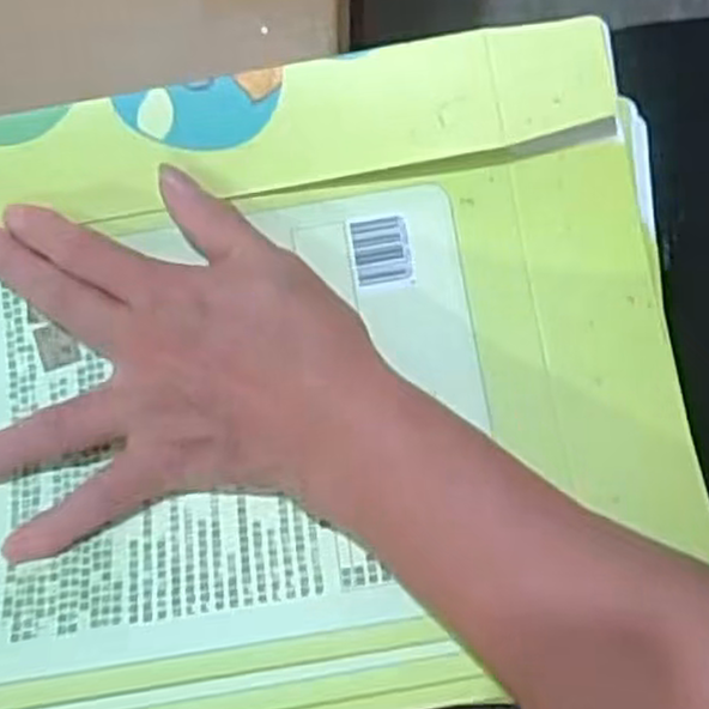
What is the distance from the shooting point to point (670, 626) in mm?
257

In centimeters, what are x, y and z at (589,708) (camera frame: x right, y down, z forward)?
(6.6, 9.8, 26.1)

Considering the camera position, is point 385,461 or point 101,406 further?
point 101,406

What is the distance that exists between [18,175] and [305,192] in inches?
4.62

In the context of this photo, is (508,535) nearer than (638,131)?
Yes

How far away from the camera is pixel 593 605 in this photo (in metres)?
0.26

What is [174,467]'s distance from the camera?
33.2 centimetres

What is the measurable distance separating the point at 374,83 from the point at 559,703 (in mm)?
228

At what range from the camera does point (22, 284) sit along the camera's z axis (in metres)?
0.35

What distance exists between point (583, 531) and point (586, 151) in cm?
15.2

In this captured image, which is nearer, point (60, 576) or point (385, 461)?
point (385, 461)

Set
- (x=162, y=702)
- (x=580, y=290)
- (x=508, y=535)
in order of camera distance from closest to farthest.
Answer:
(x=508, y=535) → (x=162, y=702) → (x=580, y=290)

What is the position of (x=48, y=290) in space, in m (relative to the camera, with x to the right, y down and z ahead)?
(-0.118, -0.026, 0.345)

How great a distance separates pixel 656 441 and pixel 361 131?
0.17 m

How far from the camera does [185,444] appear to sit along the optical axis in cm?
32.6

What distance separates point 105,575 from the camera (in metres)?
0.33

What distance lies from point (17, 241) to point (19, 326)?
3.6 centimetres

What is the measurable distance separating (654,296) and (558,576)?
0.13 metres

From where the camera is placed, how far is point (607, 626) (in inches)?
10.14

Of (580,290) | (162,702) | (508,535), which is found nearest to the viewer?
(508,535)

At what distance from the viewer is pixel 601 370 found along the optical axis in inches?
13.83

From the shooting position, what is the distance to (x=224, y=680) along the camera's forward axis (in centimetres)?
32.2

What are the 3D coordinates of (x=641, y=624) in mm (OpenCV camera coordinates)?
(81, 75, 258)
